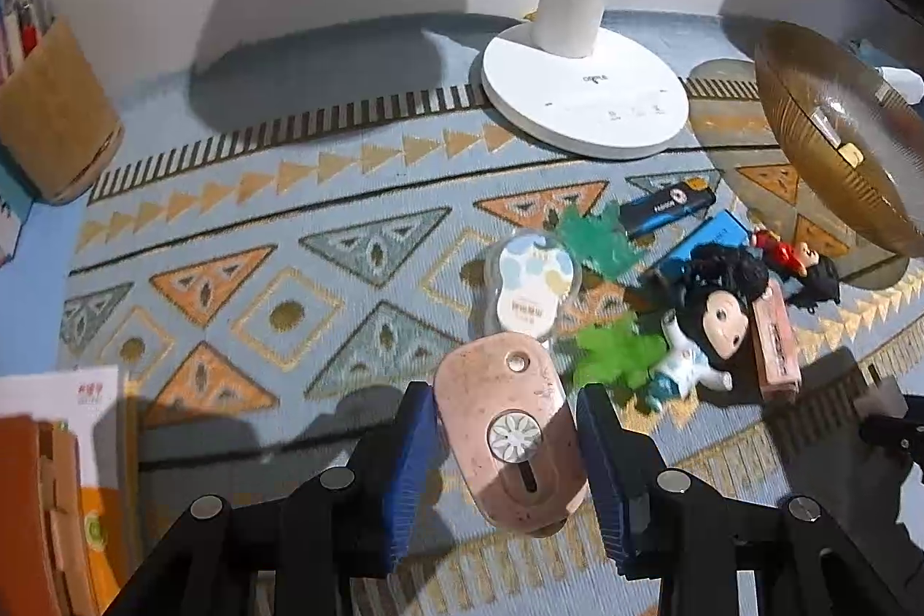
Input: need distance the pink oval gadget located at column 511, row 434 to the black lighter located at column 668, row 205
A) 41 cm B) 9 cm C) 19 cm
Output: C
Input: Let me know the depth of the black lighter.
A) 137 cm B) 79 cm C) 45 cm D) 26 cm
Output: D
Input: Check whether the width of the pink oval gadget is under 1 cm.
A) Yes B) No
Output: B
Input: What depth would a depth sensor at the camera report for the pink oval gadget?
A) 7 cm B) 11 cm C) 4 cm
Output: B
